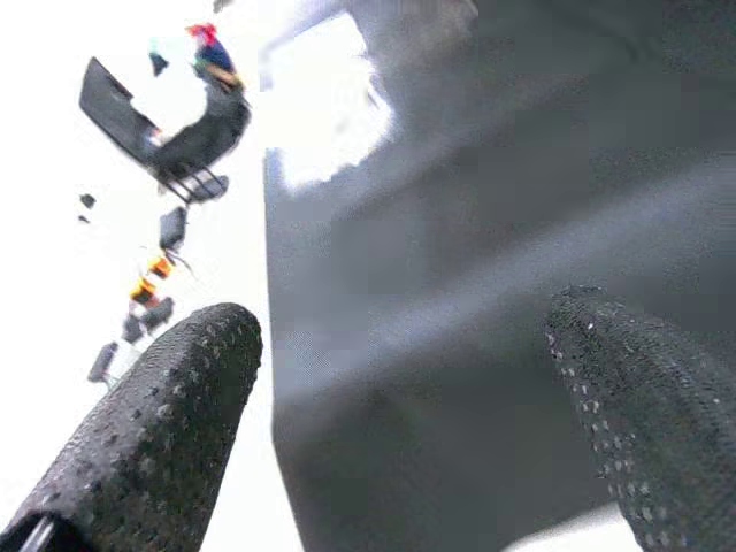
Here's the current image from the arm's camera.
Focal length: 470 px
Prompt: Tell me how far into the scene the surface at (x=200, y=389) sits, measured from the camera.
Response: 7.1 cm

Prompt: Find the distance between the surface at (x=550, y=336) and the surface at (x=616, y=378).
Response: 1.8 cm

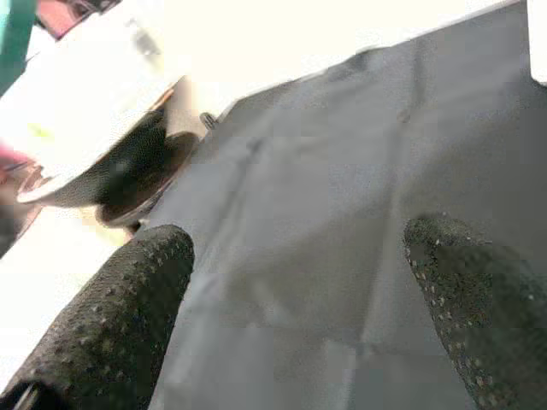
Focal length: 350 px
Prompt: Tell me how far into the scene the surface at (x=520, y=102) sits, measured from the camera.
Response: 24.6 cm

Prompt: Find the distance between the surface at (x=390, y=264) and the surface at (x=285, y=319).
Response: 8.3 cm

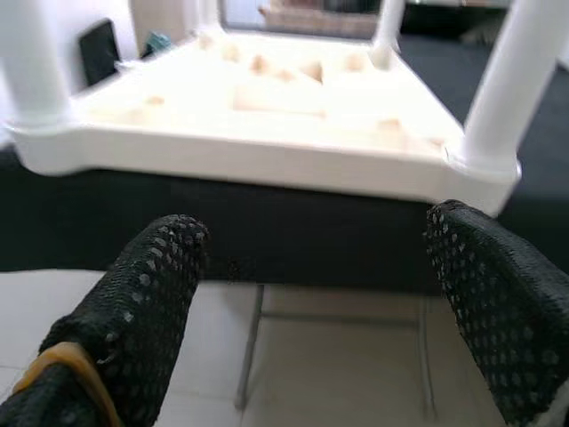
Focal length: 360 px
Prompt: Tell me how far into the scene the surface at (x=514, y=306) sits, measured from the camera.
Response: 6.4 cm

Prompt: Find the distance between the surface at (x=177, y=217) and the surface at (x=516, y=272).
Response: 7.7 cm

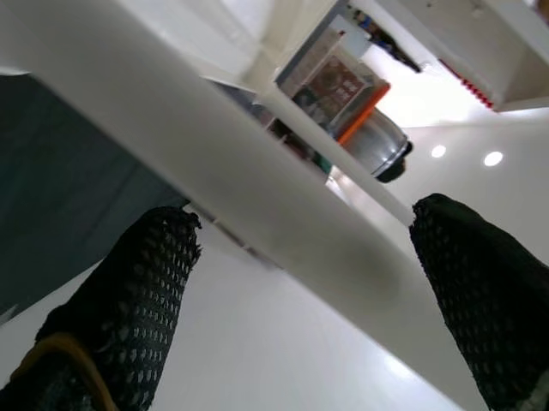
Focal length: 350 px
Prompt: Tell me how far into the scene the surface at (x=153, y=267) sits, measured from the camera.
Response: 7.2 cm

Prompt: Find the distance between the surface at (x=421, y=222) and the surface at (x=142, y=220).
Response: 7.2 cm

